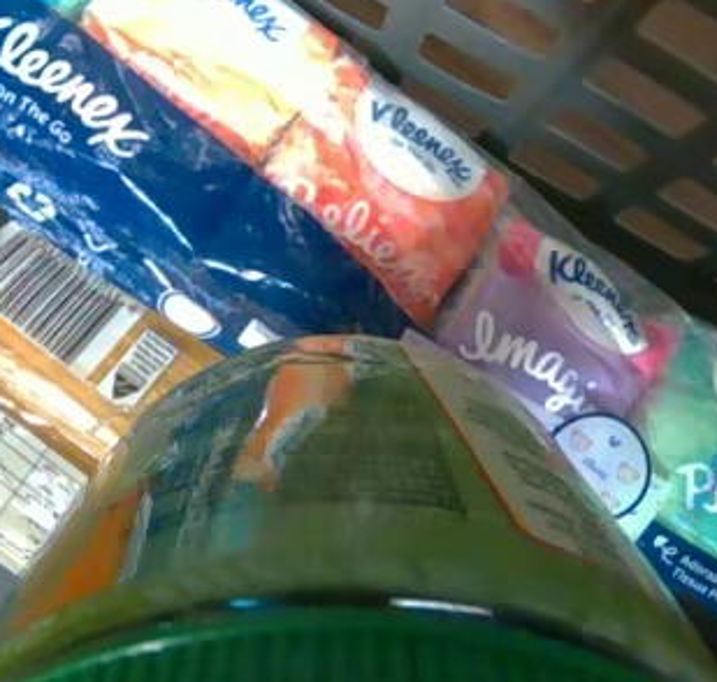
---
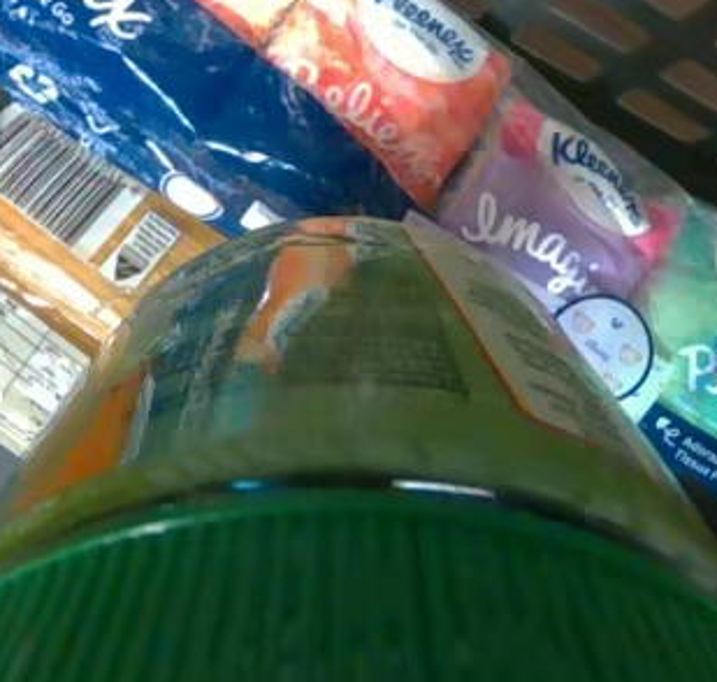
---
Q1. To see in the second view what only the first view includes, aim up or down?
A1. up

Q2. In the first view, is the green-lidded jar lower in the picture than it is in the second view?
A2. yes

